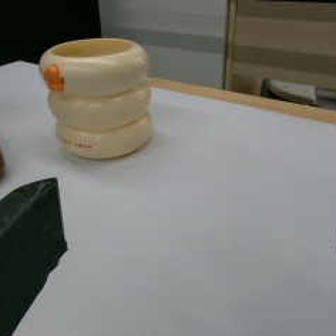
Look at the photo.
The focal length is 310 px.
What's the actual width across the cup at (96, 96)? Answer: 0.097 metres
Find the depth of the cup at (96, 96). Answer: 0.275 metres
